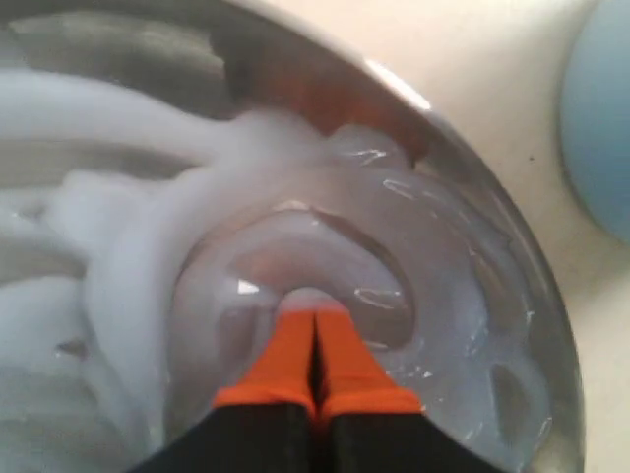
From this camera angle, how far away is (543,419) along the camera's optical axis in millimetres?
142

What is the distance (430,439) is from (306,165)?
6.7 centimetres

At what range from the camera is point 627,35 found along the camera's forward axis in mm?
116

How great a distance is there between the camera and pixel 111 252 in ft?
0.357

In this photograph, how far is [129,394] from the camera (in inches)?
4.53

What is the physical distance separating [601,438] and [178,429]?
0.441 feet

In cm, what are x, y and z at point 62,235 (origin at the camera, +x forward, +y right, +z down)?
(10.5, -5.4, 0.4)

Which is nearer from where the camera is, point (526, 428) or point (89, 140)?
point (89, 140)

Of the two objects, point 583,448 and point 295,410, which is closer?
point 295,410

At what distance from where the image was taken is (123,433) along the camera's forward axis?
11.6 centimetres

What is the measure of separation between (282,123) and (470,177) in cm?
5.2

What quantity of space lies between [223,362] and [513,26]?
113mm

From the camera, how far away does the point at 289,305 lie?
11.9 cm

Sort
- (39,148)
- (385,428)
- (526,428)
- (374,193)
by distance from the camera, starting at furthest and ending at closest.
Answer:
(526,428) > (374,193) > (39,148) > (385,428)

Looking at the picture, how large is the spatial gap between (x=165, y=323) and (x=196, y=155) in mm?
40

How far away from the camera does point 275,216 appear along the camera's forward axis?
117 millimetres

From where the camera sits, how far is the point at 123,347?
0.113 m

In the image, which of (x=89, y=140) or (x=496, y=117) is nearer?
(x=89, y=140)

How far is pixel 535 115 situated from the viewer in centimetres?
13.2

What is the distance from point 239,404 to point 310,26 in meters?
0.083

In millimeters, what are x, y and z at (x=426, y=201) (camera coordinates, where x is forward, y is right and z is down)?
(124, 29, -3)

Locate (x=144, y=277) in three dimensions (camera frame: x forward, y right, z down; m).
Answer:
(0.112, -0.039, 0.014)

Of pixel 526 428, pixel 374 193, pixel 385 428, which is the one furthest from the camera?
pixel 526 428
